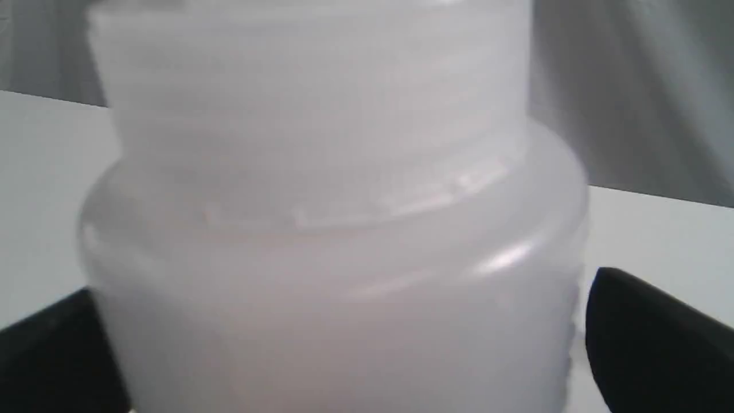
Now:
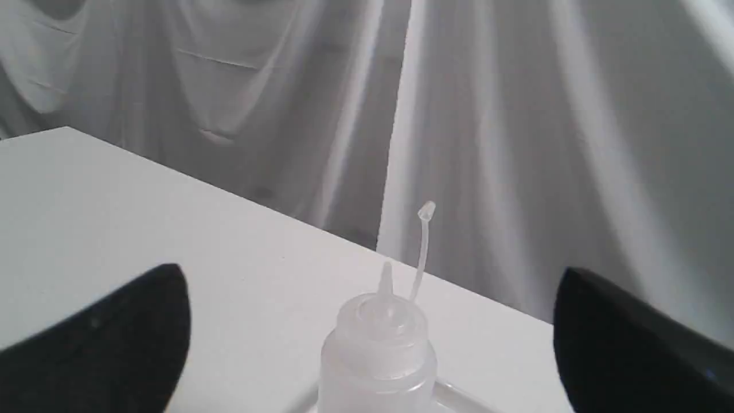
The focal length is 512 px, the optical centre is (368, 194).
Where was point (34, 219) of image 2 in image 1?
out of view
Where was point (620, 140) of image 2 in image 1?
out of view
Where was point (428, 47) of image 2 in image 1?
out of view
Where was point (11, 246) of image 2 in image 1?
out of view
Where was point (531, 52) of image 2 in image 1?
out of view
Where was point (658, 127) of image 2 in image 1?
out of view
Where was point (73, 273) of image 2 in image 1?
out of view
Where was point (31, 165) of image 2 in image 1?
out of view
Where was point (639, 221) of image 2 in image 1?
out of view
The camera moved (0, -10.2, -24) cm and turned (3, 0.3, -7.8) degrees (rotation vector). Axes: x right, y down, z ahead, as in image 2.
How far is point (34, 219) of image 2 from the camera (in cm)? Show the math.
Same point in image 1: out of view, so can't triangulate
Estimated depth: about 69.5 cm
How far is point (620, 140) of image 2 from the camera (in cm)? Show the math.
Same point in image 1: out of view, so can't triangulate
Estimated depth: about 73.4 cm
